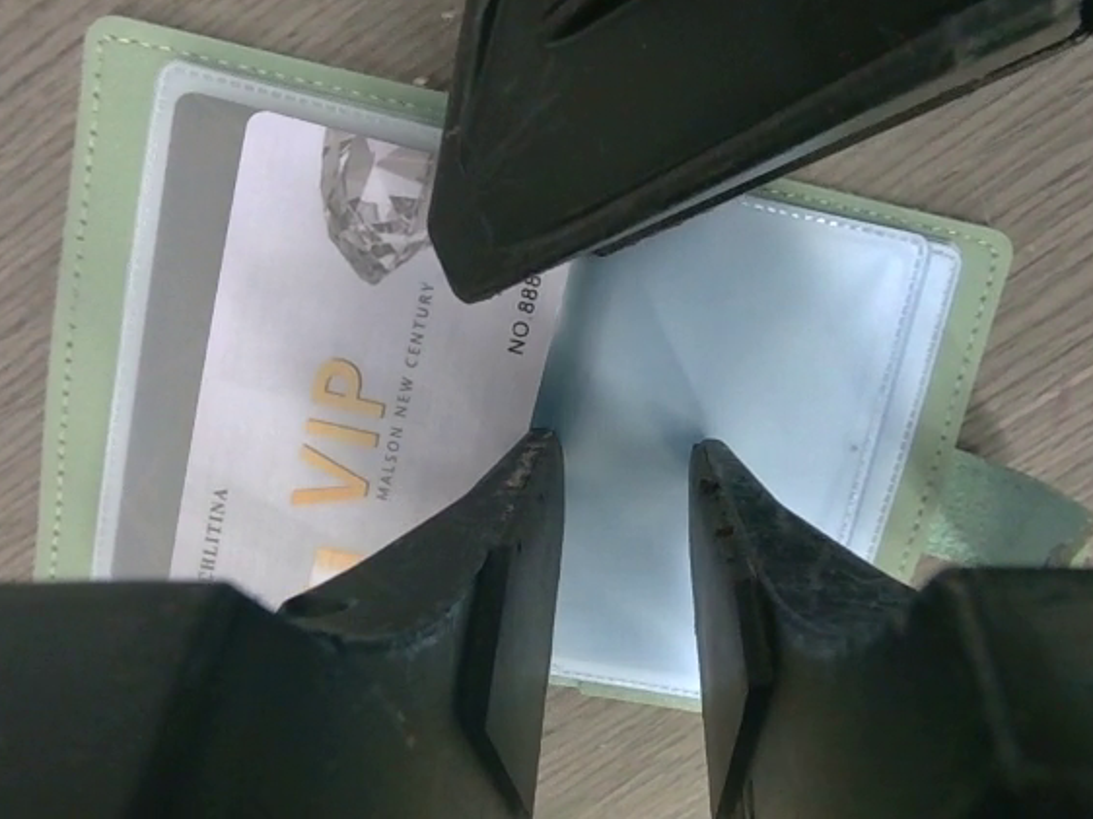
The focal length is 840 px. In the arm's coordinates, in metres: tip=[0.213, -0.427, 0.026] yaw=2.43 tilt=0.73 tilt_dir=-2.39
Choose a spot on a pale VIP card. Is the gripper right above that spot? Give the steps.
Pale VIP card: pixel (370, 380)
Where the gripper would land: (619, 449)
Error right in the picture ≈ -0.044 m
Error up in the picture ≈ 0.014 m
Picture right, in the arm's axes = (cos(yaw), sin(yaw)) = (cos(2.43), sin(2.43)) = (-0.757, 0.653)
Picture up, in the arm's axes = (-sin(yaw), cos(yaw)) = (-0.653, -0.757)
Move = error right × picture right + error up × picture up = -0.044 × (-0.757, 0.653) + 0.014 × (-0.653, -0.757) = (0.024, -0.039) m
Goal = tip + move = (0.213, -0.427) + (0.024, -0.039) = (0.237, -0.466) m
Distance to move = √(0.024² + (-0.039)²) = 0.046 m
Lined up (within 0.02 m)? 0.046 ≥ 0.02, so no
